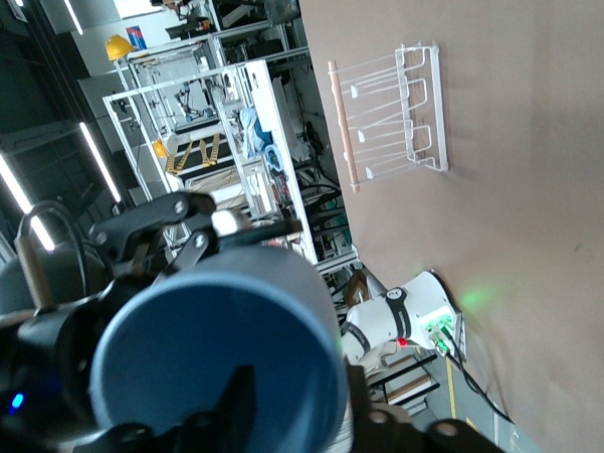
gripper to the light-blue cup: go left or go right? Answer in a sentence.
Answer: The answer is left.
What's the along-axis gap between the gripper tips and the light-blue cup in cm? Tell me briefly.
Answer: 4.8 cm.
